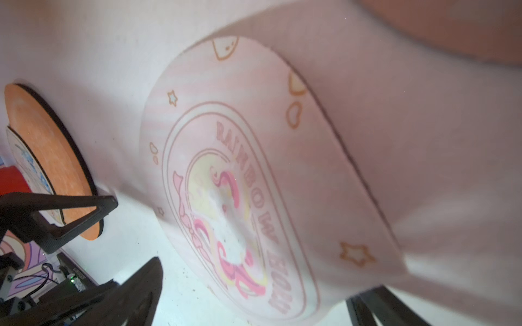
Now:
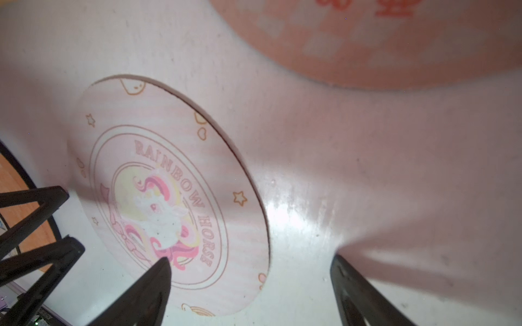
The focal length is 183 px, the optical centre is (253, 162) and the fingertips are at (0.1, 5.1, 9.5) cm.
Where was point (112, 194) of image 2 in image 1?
[186, 183]
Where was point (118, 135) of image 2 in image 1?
[201, 115]
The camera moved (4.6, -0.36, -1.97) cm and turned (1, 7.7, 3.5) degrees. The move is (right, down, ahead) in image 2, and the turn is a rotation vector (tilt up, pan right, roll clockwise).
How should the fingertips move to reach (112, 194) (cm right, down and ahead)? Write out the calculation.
In image 1: (186, 183)
Lens distortion: small
Corrected for the turn = (186, 183) rotated by (-1, -7.7, -3.5) degrees = (158, 193)
Parallax in x = 158 − 112 = 46 px
Pixels from centre = 158 − 253 = -95 px
Depth = (focal length × move right − pixels from centre × move ahead) ÷ parallax = (183 × 4.6 − (-95) × (-1.97)) ÷ 46 = (841.8 − 187.15) ÷ 46 = 654.65 ÷ 46 = 14.2 cm
Right of the camera ≈ -10.9 cm
Down from the camera ≈ 2.3 cm
From the fingertips = (right, down, depth) − fingertips = (-10.9, 2.3, 14.2) − (0.1, 5.1, 9.5) = (-11.0, -2.8, 4.7) cm
Between the fingers? no
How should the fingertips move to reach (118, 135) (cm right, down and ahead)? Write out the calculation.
In image 1: (201, 115)
Lens distortion: small
Corrected for the turn = (201, 115) rotated by (-1, -7.7, -3.5) degrees = (171, 120)
Parallax in x = 171 − 118 = 53 px
Pixels from centre = 171 − 253 = -82 px
Depth = (focal length × move right − pixels from centre × move ahead) ÷ parallax = (183 × 4.6 − (-82) × (-1.97)) ÷ 53 = (841.8 − 161.54) ÷ 53 = 680.26 ÷ 53 = 12.8 cm
Right of the camera = (x − centre x) × depth ÷ focal length = (118 − 253) × 12.8 ÷ 183 = -9.4 cm
Down from the camera = (y − centre y) × depth ÷ focal length = (135 − 162) × 12.8 ÷ 183 = -1.9 cm
From the fingertips = (right, down, depth) − fingertips = (-9.4, -1.9, 12.8) − (0.1, 5.1, 9.5) = (-9.5, -7.0, 3.3) cm
Between the fingers? no
